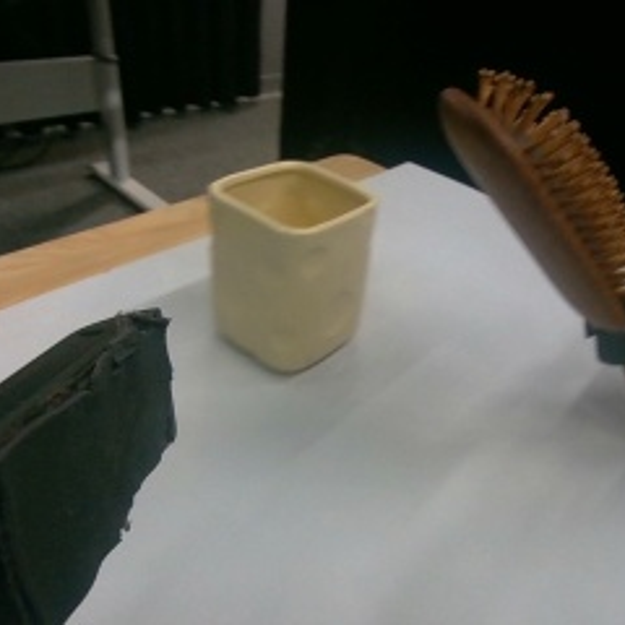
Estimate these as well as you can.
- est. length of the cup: 138 millimeters
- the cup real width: 96 millimeters
